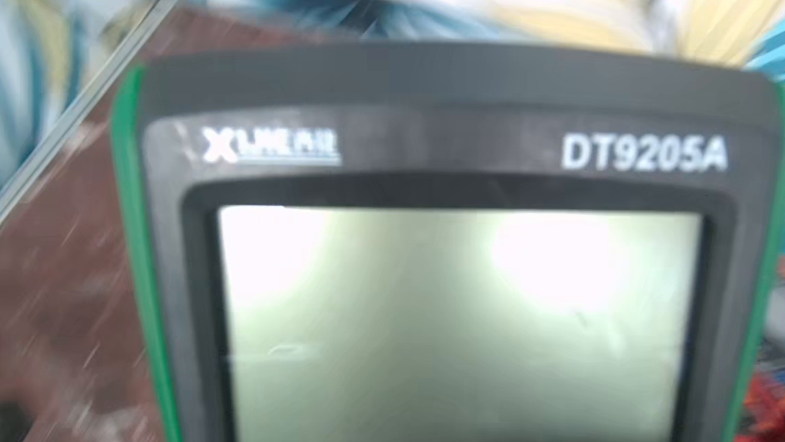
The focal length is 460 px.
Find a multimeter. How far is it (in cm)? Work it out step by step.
Pixel: (457, 244)
Edges: (151, 358), (751, 358)
Apparent size = 751 − 151 = 600 px
True size ≈ 8.1 cm
Depth = focal length × true size ÷ apparent size = 460 × 8.1 ÷ 600 = 6.2 cm
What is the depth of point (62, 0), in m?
0.523
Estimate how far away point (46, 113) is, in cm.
53.9
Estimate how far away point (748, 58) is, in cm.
43.8
